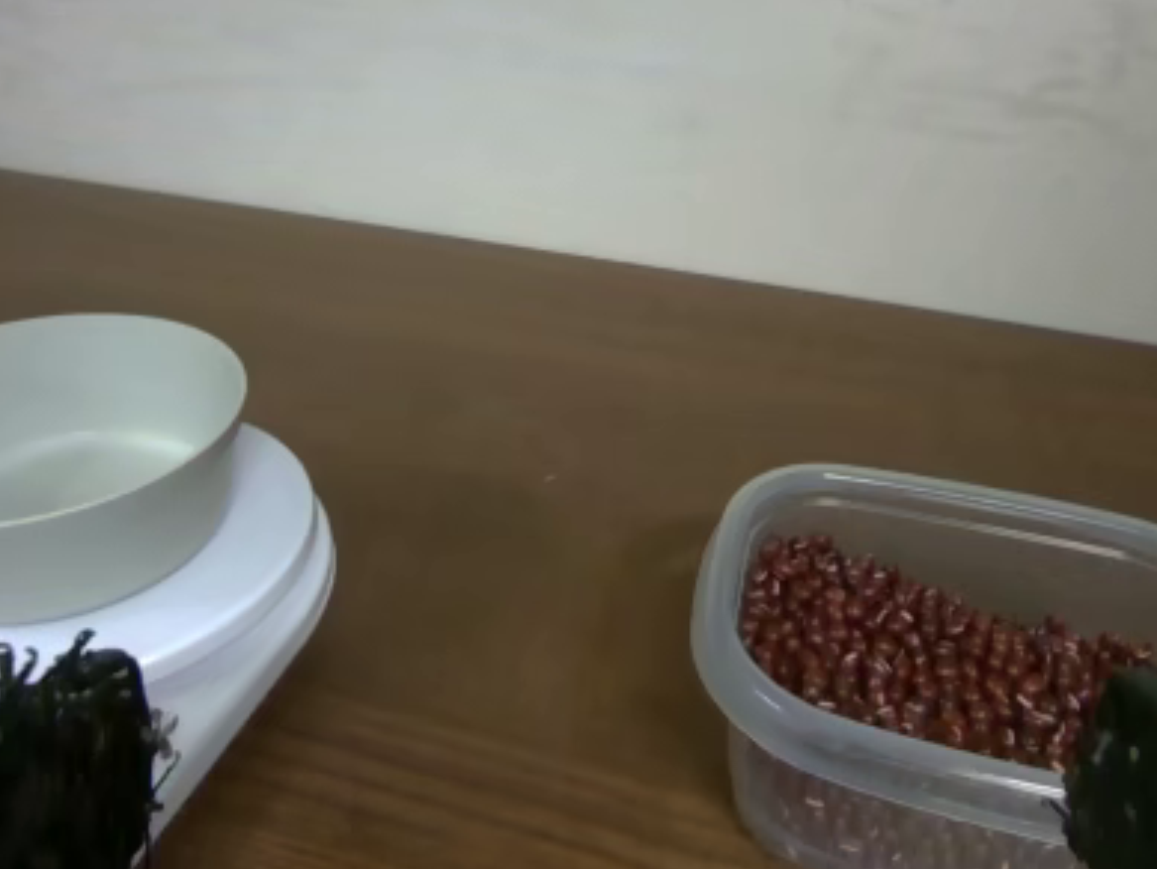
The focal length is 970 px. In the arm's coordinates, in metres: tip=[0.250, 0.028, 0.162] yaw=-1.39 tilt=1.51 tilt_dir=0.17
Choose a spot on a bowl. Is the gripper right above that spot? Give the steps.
Bowl: at (13, 465)
Spot straight below the gripper: below the picture
Gap right in the picture ≈ -0.206 m
Gap up in the picture ≈ 0.208 m
Picture right, in the arm's axes = (cos(yaw), sin(yaw)) = (cos(-1.39), sin(-1.39)) = (0.180, -0.984)
Picture up, in the arm's axes = (-sin(yaw), cos(yaw)) = (0.984, 0.180)
Move = gap right · picture right + gap up · picture up = -0.206 · (0.180, -0.984) + 0.208 · (0.984, 0.180) = (0.168, 0.240) m
New position = tip + move = (0.250, 0.028) + (0.168, 0.240) = (0.418, 0.268) m
Length of the move = √(0.168² + 0.240²) = 0.293 m
Lined up (within 0.02 m)? 0.293 ≥ 0.02, so no
